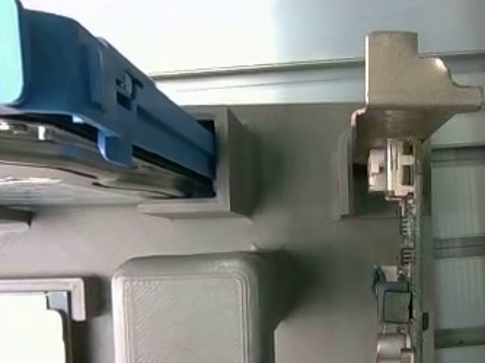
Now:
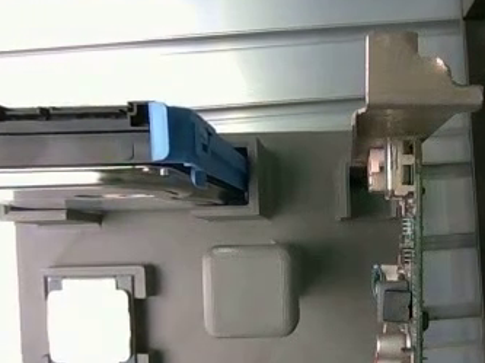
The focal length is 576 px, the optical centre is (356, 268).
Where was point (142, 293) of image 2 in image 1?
[80, 314]
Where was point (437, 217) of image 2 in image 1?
[464, 215]
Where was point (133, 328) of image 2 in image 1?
[69, 359]
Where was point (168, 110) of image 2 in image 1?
[22, 13]
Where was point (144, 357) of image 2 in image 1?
out of view
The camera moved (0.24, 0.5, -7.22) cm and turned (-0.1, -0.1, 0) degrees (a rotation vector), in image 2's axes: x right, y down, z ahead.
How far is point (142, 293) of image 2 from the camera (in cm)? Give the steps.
In image 1: (80, 314)
Lens distortion: small
Corrected for the turn = (80, 314) rotated by (0.1, 0.1, 0) degrees = (81, 313)
Parallax in x = 81 - 142 = -61 px
Pixels from centre = 81 - 356 = -275 px
Depth = (focal length × move right - pixels from centre × move ahead) / parallax = (576 × 0.24 - (-275) × (-7.22)) / (-61) = (138.24 - 1985.5) / (-61) = -1847.26 / (-61) = 30.3 cm
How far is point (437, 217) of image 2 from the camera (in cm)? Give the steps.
In image 1: (464, 215)
Lens distortion: small
Corrected for the turn = (464, 215) rotated by (0.1, 0.1, 0) degrees = (465, 214)
Parallax in x = 465 - 437 = 28 px
Pixels from centre = 465 - 356 = 109 px
Depth = (focal length × move right - pixels from centre × move ahead) / parallax = (576 × 0.24 - 109 × (-7.22)) / 28 = (138.24 - (-786.98)) / 28 = 925.22 / 28 = 33.0 cm
